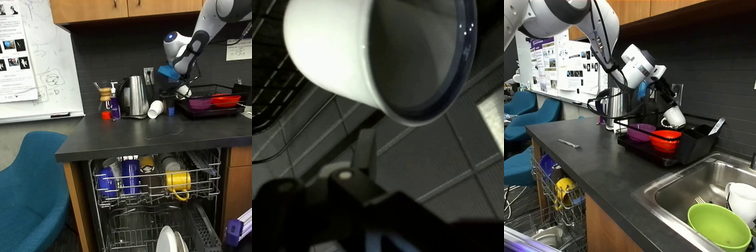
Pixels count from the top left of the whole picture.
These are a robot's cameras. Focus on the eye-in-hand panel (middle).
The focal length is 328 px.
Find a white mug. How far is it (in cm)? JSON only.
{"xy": [329, 34], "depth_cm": 15.6}
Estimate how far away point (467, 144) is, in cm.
21.0
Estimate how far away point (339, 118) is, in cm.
30.2
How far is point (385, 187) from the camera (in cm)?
25.8
